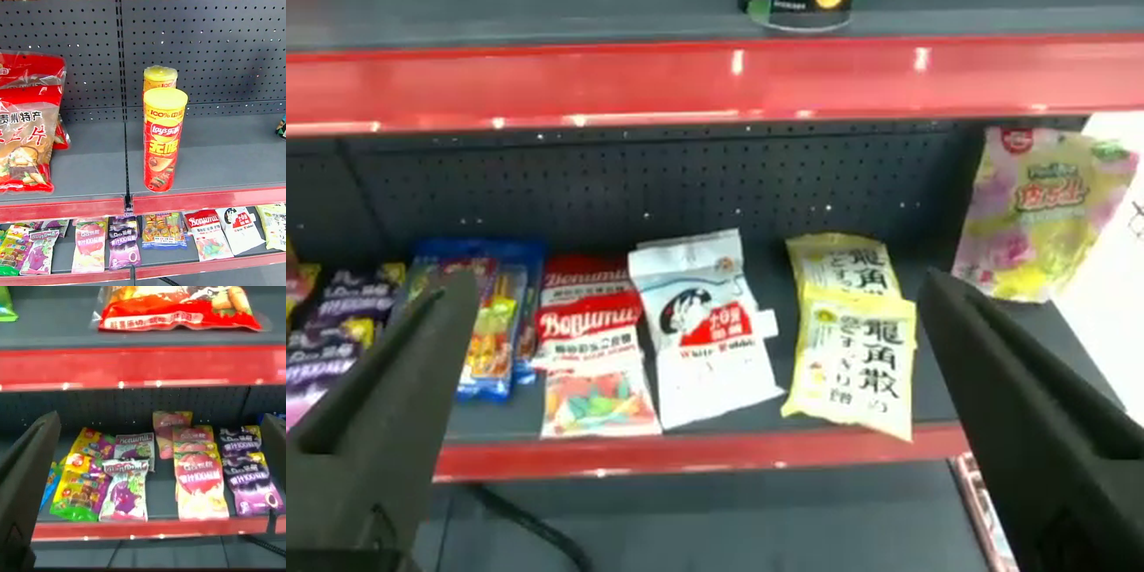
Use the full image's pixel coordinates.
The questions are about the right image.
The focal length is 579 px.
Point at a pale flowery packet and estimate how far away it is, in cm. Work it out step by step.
Location: (1048, 211)
Edges: (1022, 301), (1067, 130)
Apparent size = sqrt((1067 - 1022)**2 + (301 - 130)**2) = 177 px
Actual size ~ 20.5 cm
Depth = focal length * actual size / apparent size = 579 * 20.5 / 177 = 67.1 cm
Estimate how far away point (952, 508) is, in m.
0.96
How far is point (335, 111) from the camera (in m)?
0.30
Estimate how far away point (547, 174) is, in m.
0.71
